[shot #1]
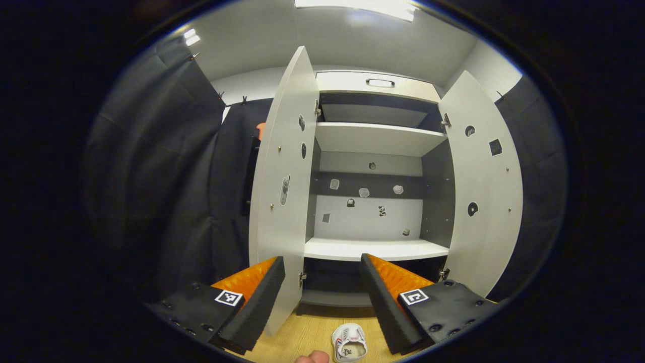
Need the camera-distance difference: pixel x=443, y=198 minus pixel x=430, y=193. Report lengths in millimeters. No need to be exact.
That's about -116 mm.

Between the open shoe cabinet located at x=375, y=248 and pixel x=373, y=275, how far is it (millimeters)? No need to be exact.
456 mm or so.

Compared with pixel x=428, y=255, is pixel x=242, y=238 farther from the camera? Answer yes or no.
Yes.

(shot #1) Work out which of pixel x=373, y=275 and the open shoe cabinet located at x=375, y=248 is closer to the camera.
That would be pixel x=373, y=275.

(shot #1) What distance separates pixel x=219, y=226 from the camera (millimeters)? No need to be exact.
About 898 mm from the camera.

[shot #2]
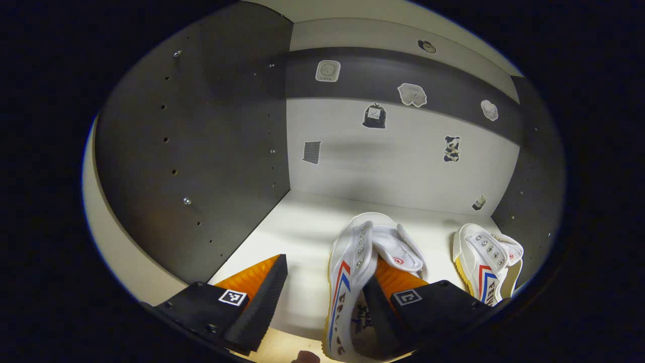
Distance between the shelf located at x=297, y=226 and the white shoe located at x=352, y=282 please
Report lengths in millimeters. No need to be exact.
151 mm

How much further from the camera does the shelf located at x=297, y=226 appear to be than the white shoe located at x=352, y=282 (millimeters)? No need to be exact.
Just about 137 mm.

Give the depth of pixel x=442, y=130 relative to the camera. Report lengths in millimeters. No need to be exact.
I'd estimate 212 mm.

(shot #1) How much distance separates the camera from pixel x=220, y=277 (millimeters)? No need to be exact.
About 821 mm from the camera.

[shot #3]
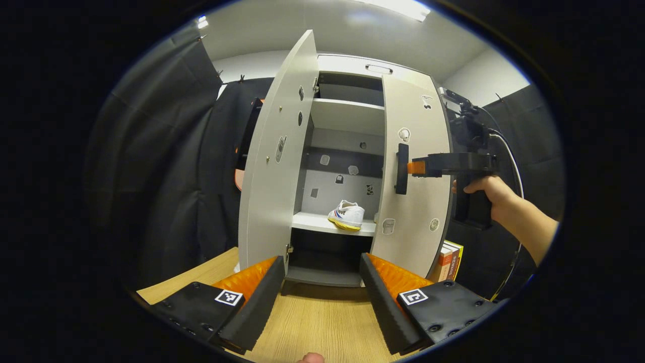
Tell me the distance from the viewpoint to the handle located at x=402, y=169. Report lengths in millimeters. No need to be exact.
The depth is 395 mm.

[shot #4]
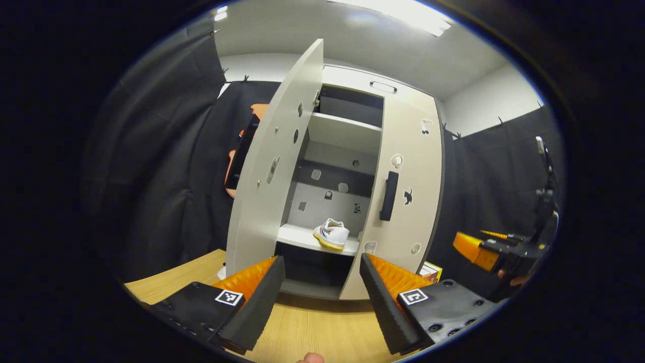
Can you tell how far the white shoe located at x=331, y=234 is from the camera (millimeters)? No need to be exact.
Approximately 436 mm.

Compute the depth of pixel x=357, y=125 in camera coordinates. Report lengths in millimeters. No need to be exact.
Looks like 512 mm.

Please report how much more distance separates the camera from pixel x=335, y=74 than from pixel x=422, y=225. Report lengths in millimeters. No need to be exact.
The gap is 100 mm.

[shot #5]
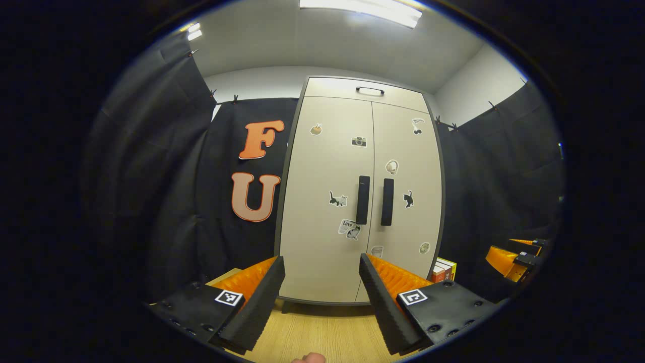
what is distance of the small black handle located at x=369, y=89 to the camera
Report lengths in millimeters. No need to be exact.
Looks like 552 mm.

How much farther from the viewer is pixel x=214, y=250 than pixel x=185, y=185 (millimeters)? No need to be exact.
Looks like 142 mm.

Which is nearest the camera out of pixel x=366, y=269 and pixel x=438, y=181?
I'd say pixel x=366, y=269.

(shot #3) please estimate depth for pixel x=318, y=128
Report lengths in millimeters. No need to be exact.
Roughly 739 mm.

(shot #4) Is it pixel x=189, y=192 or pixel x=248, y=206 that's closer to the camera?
It's pixel x=248, y=206.

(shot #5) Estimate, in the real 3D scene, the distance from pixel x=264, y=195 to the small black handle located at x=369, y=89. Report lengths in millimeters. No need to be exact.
Close to 862 mm.

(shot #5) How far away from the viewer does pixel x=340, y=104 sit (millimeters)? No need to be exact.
Looks like 538 mm.

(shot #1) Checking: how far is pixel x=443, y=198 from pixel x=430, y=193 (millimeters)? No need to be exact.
Around 118 mm, point to point.

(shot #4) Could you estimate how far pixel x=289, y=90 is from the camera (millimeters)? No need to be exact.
It's about 229 mm away.

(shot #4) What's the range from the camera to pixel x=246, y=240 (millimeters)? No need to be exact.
I'd estimate 207 mm.

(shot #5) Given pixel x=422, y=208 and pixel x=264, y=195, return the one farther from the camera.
Looks like pixel x=264, y=195.

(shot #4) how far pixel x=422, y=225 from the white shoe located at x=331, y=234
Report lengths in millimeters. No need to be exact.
302 mm

